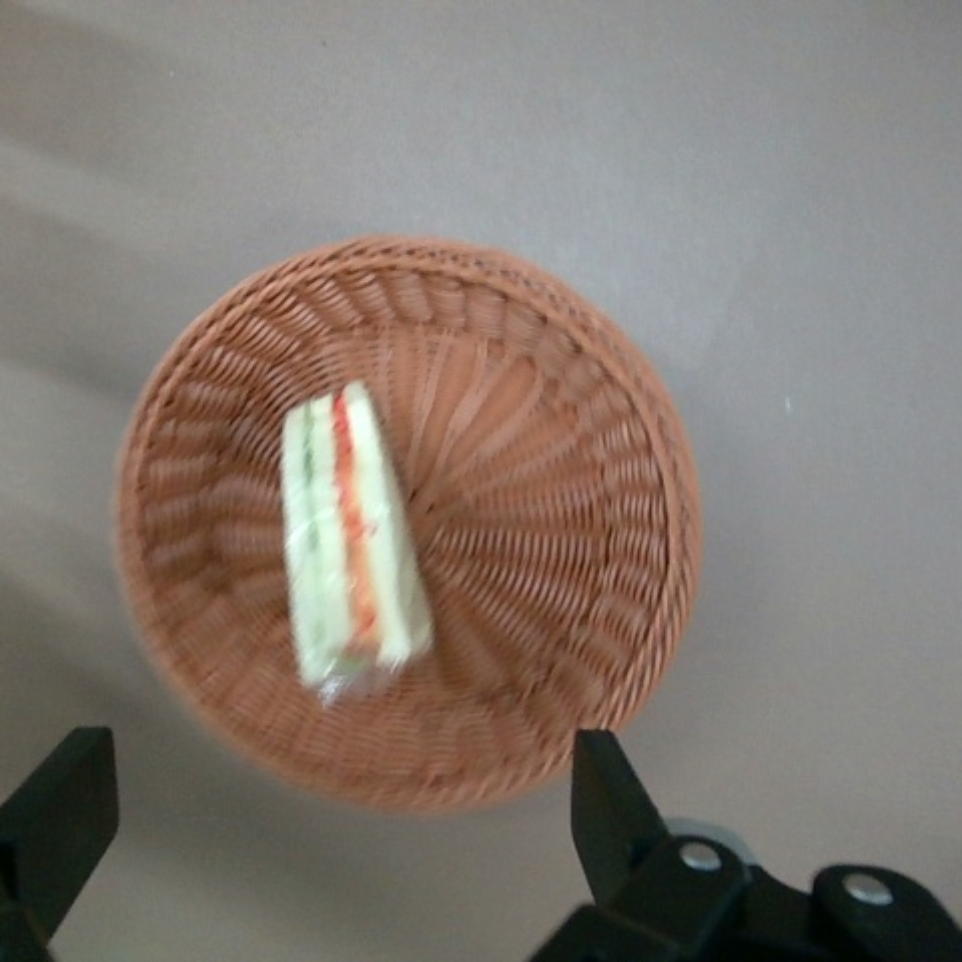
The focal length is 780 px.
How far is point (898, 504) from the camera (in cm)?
40.8
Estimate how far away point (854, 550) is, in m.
0.415
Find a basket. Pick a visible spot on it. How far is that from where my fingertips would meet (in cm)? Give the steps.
Where the fingertips would meet: at (350, 740), depth ≈ 16.3 cm
Basket: at (564, 502), depth ≈ 41.2 cm
Ahead = object depth - fingertip depth = 41.2 - 16.3 = 24.9 cm
Right of the fingertips ≈ 9.5 cm
Down from the fingertips ≈ -4.7 cm
Total distance = √(ahead² + right² + down²) = √(24.9² + 9.5² + (-4.7)²) = 27.1 cm
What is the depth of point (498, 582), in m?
0.423
